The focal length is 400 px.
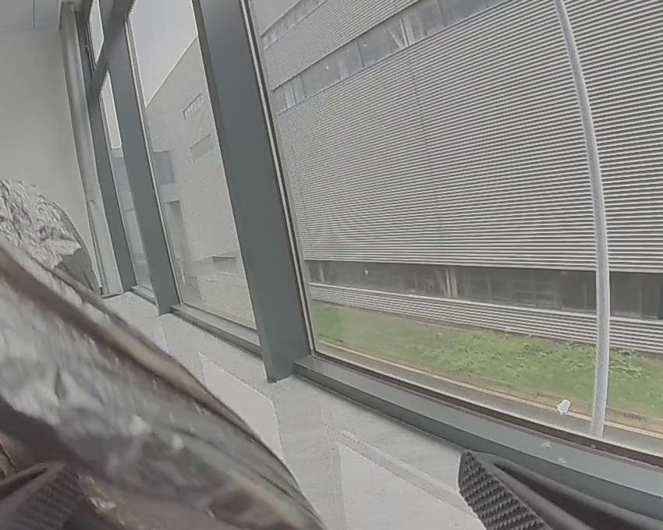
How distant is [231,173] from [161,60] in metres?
1.034

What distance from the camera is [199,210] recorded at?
66.16 inches

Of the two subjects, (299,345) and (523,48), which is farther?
(299,345)

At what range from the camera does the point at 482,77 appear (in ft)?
2.036

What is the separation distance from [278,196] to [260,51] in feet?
1.431

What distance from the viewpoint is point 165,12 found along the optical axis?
5.080 feet

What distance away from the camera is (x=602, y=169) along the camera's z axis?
51.5cm

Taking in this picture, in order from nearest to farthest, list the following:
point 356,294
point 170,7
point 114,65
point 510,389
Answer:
point 510,389, point 356,294, point 170,7, point 114,65

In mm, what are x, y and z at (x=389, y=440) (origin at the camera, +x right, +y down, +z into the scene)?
(131, 371, 830)

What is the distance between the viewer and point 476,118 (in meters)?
0.651

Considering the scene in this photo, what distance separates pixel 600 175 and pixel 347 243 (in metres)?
0.591

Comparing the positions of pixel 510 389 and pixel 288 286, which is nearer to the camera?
pixel 510 389

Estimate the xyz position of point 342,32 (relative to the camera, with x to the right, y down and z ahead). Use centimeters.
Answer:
(3.7, -51.4, 82.9)

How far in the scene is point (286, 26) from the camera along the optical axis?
96.2cm

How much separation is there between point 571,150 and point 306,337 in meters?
0.883

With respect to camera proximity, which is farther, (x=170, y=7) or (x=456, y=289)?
(x=170, y=7)

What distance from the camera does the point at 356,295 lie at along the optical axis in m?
1.021

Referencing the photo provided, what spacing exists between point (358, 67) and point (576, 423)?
80.0cm

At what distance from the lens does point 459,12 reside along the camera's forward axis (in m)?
0.612

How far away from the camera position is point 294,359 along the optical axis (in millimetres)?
1202

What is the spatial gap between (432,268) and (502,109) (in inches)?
12.95

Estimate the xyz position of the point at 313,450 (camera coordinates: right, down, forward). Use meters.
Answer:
(-0.031, 0.402, 0.836)

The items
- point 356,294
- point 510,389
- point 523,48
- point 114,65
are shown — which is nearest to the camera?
point 523,48
